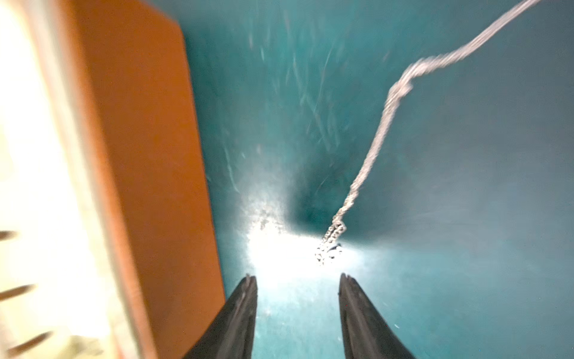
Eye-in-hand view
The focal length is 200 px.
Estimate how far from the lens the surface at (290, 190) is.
12.4 cm

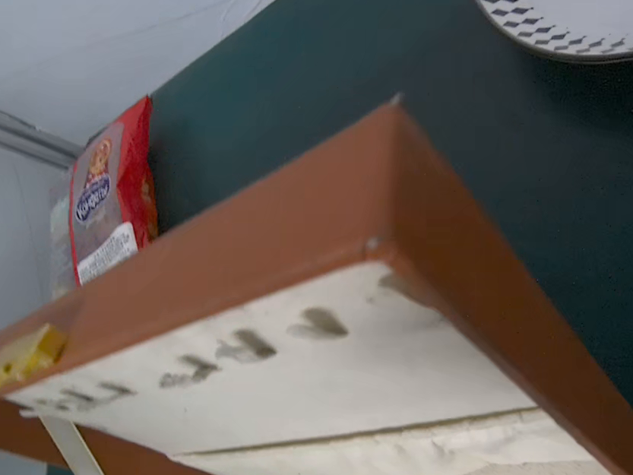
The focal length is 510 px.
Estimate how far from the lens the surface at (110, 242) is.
53.9 cm

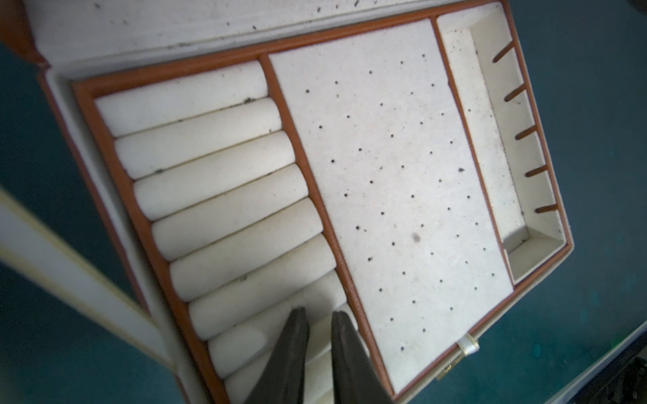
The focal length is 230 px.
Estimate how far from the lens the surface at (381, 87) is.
10.5 cm

